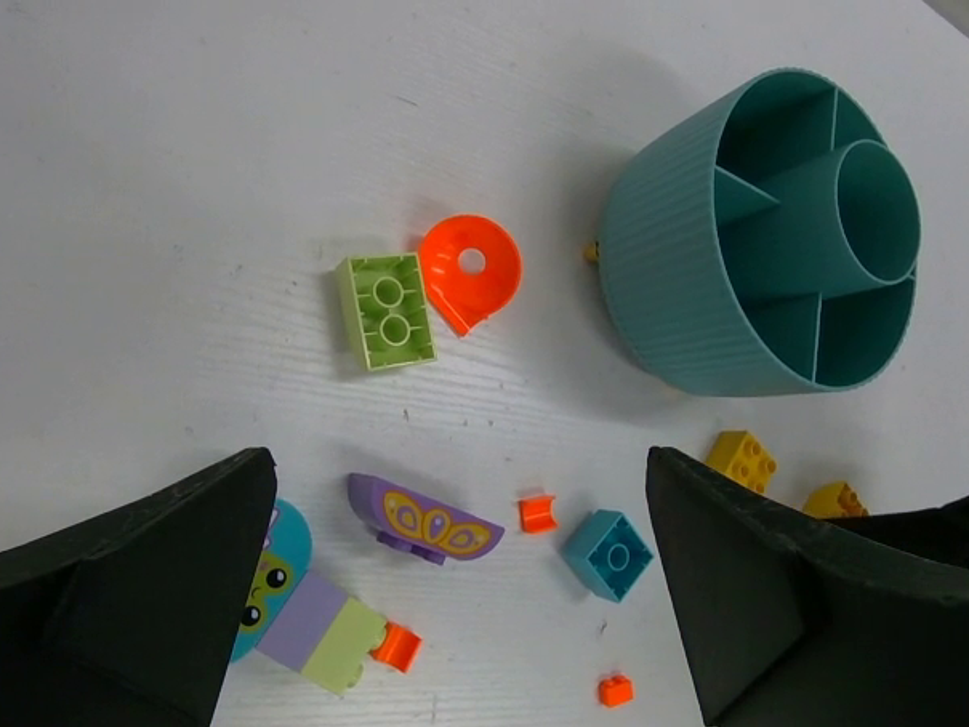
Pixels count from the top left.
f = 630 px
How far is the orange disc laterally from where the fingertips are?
0.2 centimetres right

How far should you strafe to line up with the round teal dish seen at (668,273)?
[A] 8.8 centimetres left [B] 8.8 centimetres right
B

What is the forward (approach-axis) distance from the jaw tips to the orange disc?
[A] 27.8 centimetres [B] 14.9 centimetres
B

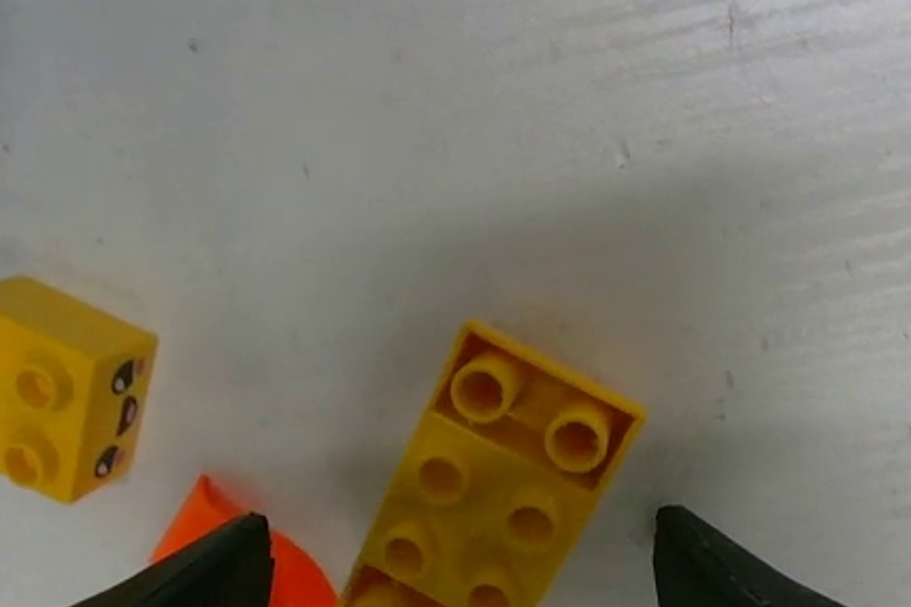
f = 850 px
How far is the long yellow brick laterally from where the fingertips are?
0.4 centimetres right

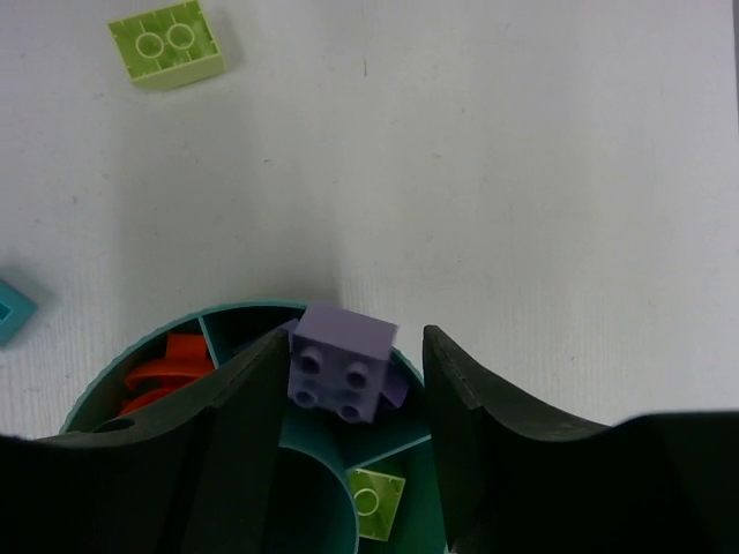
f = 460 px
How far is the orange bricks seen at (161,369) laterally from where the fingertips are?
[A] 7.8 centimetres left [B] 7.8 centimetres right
A

